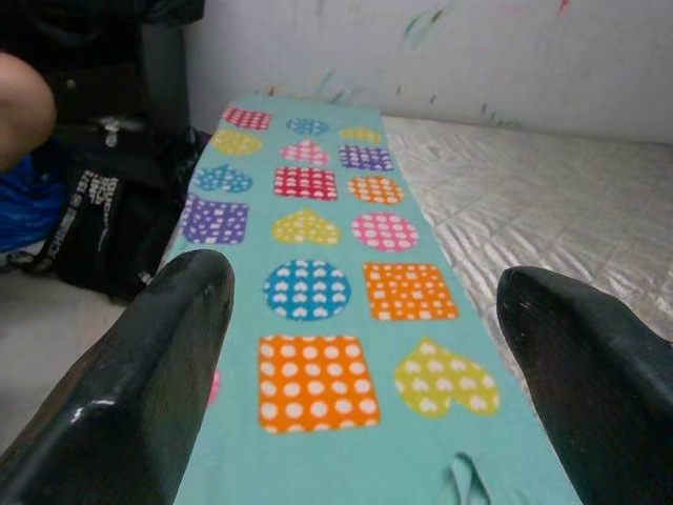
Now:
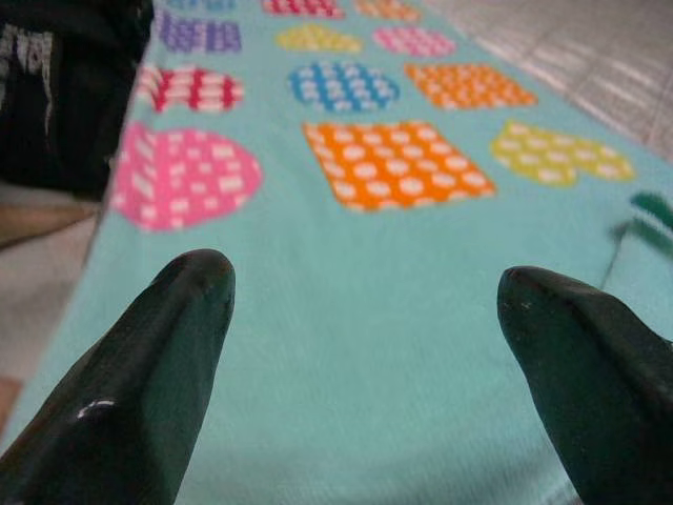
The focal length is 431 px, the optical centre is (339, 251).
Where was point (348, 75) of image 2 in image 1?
[315, 276]
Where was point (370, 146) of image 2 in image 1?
[304, 362]
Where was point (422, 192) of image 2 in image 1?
[324, 416]
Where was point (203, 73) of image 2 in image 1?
hidden
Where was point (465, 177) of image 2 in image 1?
[362, 403]
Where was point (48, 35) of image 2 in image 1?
[114, 180]
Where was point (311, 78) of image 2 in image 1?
[286, 278]
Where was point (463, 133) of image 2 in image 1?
[381, 351]
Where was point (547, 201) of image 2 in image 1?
[414, 434]
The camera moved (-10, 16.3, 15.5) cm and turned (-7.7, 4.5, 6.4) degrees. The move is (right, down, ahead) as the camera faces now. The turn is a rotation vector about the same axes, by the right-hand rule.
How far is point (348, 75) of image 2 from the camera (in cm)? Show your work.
In image 1: (315, 276)
Lens distortion: small
Corrected for the turn = (315, 276) rotated by (7.7, -4.5, -6.4) degrees = (281, 222)
Shift in y = 222 − 75 = 147 px
Pixels from centre = 222 − 251 = -29 px
Depth = (focal length × move down − pixels from centre × move ahead) / shift = (431 × 16.3 − (-29) × 15.5) / 147 = (7025.3 − (-449.5)) / 147 = 7474.8 / 147 = 50.8 cm
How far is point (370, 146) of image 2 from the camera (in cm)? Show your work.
In image 1: (304, 362)
Lens distortion: small
Corrected for the turn = (304, 362) rotated by (7.7, -4.5, -6.4) degrees = (280, 308)
Shift in y = 308 − 146 = 162 px
Pixels from centre = 308 − 251 = 57 px
Depth = (focal length × move down − pixels from centre × move ahead) / shift = (431 × 16.3 − 57 × 15.5) / 162 = (7025.3 − 883.5) / 162 = 6141.8 / 162 = 37.9 cm
